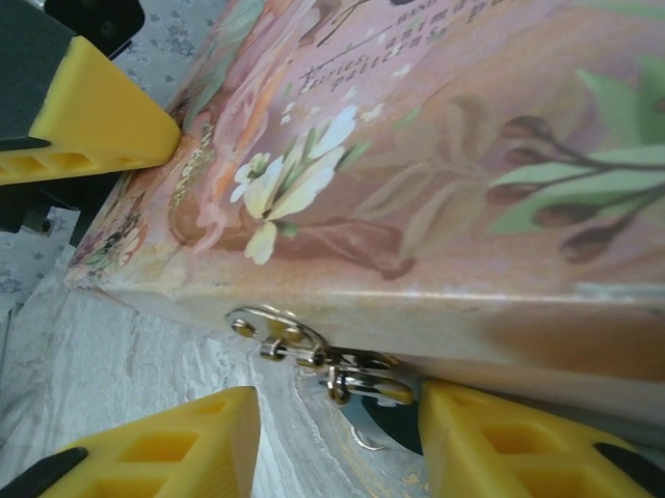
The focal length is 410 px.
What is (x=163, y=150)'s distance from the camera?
0.134 meters

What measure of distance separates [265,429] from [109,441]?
0.106 meters

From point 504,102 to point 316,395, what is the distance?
0.133 meters

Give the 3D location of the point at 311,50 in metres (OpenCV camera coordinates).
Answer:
(-0.005, -0.048, 0.096)

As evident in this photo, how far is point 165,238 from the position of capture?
0.317ft

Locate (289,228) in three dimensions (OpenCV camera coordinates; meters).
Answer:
(-0.007, -0.003, 0.063)

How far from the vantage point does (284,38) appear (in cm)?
11.7

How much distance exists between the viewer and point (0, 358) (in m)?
0.512

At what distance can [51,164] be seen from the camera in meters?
0.126

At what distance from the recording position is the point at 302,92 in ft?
0.279

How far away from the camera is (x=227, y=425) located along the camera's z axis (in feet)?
0.235

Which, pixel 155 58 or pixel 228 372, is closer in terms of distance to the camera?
pixel 228 372

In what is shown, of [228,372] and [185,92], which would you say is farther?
[228,372]

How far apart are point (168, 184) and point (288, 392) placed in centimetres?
9.6

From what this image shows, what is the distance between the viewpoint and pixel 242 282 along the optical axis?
6.7 cm

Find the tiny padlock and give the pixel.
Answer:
(400,423)

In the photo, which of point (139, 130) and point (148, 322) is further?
point (148, 322)

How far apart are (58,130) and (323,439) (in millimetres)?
129

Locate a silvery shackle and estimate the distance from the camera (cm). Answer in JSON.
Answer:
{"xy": [364, 382], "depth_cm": 8.4}
